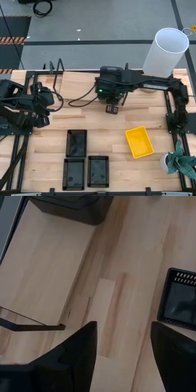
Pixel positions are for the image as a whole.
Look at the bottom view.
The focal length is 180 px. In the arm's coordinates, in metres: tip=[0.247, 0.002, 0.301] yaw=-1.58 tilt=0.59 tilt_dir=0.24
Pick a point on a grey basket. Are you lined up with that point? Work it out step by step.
Grey basket: pixel (69, 204)
Where the gripper would land: (139, 338)
Error right in the picture ≈ -0.121 m
Error up in the picture ≈ 0.257 m
Picture right, in the arm's axes = (cos(yaw), sin(yaw)) = (cos(-1.58), sin(-1.58)) = (-0.009, -1.000)
Picture up, in the arm's axes = (-sin(yaw), cos(yaw)) = (1.000, -0.009)
Move = error right × picture right + error up × picture up = -0.121 × (-0.009, -1.000) + 0.257 × (1.000, -0.009) = (0.258, 0.119) m
Target = tip + move = (0.247, 0.002) + (0.258, 0.119) = (0.505, 0.121) m
Length of the move = √(0.258² + 0.119²) = 0.284 m
Lined up (within 0.02 m)? 0.284 ≥ 0.02, so no
